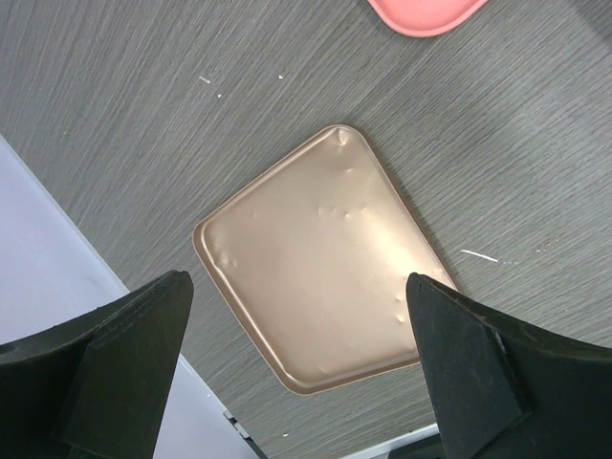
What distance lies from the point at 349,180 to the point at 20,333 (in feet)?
1.226

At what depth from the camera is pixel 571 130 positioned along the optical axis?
0.211 meters

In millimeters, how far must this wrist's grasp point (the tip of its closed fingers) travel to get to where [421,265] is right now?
148

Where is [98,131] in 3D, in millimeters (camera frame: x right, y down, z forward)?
(-200, -96, 358)

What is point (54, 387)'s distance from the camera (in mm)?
67

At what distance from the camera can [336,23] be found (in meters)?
0.244

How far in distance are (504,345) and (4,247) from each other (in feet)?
1.679

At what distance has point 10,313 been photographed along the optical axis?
0.387 metres

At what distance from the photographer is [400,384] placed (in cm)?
31.3

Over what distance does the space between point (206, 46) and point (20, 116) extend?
10.09 inches

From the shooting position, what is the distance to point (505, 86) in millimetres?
217

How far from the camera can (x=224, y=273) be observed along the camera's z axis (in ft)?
1.149

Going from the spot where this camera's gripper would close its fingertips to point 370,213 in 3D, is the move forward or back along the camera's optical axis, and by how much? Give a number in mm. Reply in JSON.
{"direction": "forward", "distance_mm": 124}

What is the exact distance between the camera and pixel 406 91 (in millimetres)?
240

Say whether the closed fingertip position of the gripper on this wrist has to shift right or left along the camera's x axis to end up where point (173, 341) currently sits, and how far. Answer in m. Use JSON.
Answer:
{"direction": "left", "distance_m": 0.042}

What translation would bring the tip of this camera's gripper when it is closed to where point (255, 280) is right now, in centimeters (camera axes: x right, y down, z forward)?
(-4.2, 2.6, 18.8)

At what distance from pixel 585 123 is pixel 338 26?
0.159 m

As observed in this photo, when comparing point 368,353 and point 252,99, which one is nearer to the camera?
point 252,99

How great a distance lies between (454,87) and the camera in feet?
0.748

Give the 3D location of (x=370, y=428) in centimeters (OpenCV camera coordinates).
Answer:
(5.8, 18.0, 34.0)

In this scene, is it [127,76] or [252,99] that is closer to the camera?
[252,99]

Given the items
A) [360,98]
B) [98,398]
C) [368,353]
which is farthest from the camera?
[368,353]

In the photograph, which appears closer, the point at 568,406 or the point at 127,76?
the point at 568,406

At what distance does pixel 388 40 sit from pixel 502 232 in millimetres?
143

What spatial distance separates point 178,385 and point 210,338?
0.117 m

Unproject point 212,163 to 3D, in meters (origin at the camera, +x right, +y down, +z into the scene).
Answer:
(-0.079, -0.057, 0.317)

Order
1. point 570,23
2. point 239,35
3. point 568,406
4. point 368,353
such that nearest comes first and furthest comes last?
point 568,406 → point 570,23 → point 239,35 → point 368,353
